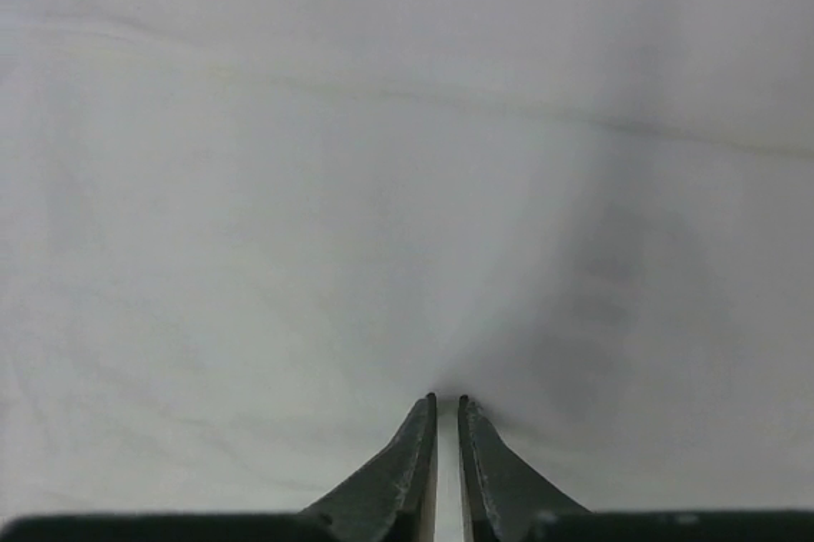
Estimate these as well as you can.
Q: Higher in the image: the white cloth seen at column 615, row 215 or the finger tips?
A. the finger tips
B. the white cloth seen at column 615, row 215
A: B. the white cloth seen at column 615, row 215
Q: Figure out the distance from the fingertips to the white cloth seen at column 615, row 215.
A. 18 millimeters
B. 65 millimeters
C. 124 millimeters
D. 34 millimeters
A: B. 65 millimeters
